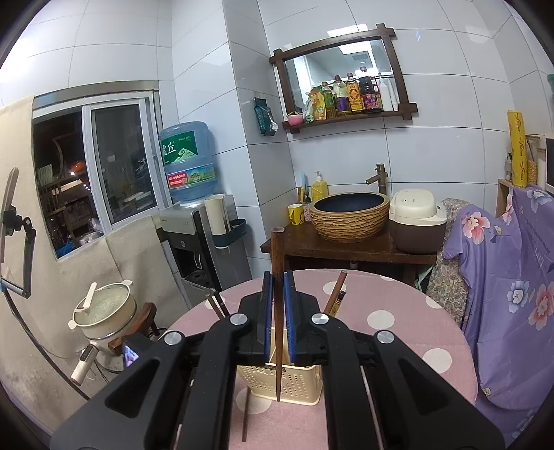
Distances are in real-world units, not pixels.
Operator: Measure the straight-line distance from the spot at pixel (265, 264) to the spot at pixel (358, 89).
Robot: Around 1061 mm
Operator: What's the depth of the spot at pixel (179, 306) in this frame?
Robot: Around 1158 mm
Operator: distance from camera to the spot at pixel (265, 264)?
Robot: Around 1163 mm
Operator: Tell me: the spot at pixel (358, 89) or the spot at pixel (175, 74), which is nearer the camera?
Robot: The spot at pixel (358, 89)
Operator: What's the distance from my viewpoint to the spot at pixel (162, 324)?
Robot: Around 1033 mm
Operator: Please verify whether the lens is less than 2000 mm from the spot at pixel (376, 182).
Robot: Yes
Operator: How much distance lies between the spot at pixel (295, 373) and the spot at pixel (175, 74), point to point?
Robot: Around 1565 mm
Operator: Let me check the distance from the spot at pixel (179, 306) to the spot at pixel (162, 324).
Robot: Around 169 mm
